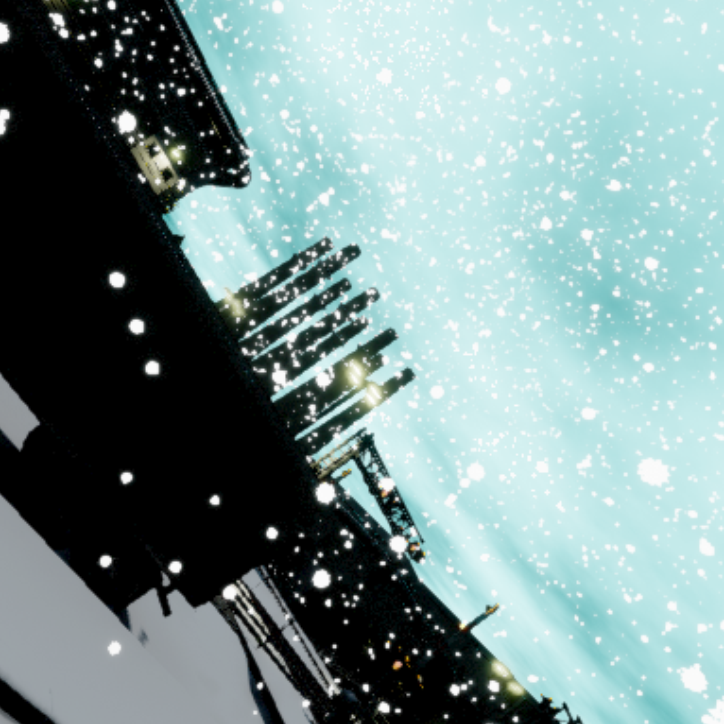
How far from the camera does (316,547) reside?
5620 cm

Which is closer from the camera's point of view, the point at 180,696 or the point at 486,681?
the point at 180,696

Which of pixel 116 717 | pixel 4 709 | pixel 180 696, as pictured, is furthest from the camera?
pixel 180 696

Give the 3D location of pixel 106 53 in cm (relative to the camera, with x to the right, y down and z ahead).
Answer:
(-1475, -1751, 3354)

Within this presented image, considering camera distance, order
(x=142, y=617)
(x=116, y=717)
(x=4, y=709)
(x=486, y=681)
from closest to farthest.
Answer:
(x=4, y=709) → (x=116, y=717) → (x=142, y=617) → (x=486, y=681)

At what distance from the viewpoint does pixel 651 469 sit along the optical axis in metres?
3.40

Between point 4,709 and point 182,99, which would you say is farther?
point 182,99

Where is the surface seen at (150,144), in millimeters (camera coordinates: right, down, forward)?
(-13143, -13208, 36051)

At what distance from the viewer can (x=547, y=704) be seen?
27540 millimetres

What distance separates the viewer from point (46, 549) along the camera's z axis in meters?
7.03

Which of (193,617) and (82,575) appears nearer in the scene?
(82,575)

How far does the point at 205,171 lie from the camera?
38.0 m

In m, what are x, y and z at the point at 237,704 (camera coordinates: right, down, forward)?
(-2.99, 8.02, 13.63)

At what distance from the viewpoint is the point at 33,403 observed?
24.8ft

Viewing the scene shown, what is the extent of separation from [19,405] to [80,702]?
7.89 meters

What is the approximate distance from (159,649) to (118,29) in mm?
35172

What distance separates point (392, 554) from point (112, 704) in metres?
47.6

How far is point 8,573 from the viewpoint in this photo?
18.6 ft

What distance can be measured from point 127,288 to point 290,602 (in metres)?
49.8

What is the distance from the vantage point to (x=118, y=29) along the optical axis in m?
33.8

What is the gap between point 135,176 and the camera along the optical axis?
7603mm

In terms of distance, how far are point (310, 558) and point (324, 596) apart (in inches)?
223

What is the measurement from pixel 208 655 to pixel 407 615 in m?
44.9
